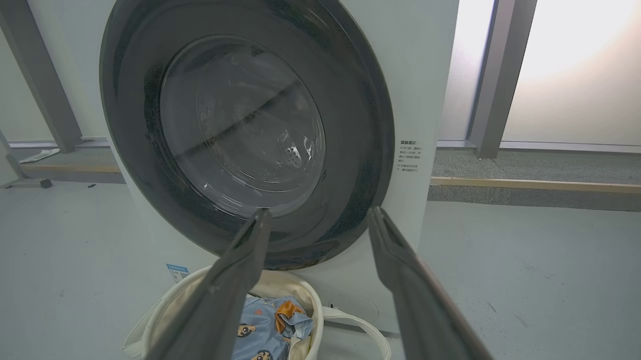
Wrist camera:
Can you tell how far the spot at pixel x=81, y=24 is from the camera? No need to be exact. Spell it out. Thirty-six centimetres
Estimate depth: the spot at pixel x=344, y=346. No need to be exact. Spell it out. Fifty-three centimetres
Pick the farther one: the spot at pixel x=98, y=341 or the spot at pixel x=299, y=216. The spot at pixel x=98, y=341
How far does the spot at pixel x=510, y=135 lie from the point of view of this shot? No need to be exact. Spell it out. One hundred twelve centimetres
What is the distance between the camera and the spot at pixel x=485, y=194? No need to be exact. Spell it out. Ninety-four centimetres
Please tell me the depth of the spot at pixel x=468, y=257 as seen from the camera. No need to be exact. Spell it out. Seventy-three centimetres
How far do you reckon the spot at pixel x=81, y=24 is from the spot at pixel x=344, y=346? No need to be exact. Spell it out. Seventy-six centimetres
